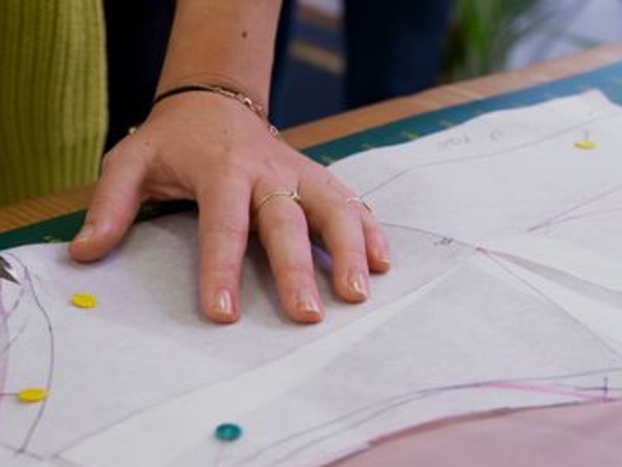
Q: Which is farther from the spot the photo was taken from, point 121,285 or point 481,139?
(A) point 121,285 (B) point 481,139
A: (B) point 481,139
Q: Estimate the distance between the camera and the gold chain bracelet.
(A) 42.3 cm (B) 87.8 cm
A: (B) 87.8 cm
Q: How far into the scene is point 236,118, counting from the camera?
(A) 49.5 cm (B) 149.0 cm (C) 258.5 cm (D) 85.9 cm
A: (D) 85.9 cm
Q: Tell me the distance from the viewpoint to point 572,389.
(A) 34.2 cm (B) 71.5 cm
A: (B) 71.5 cm
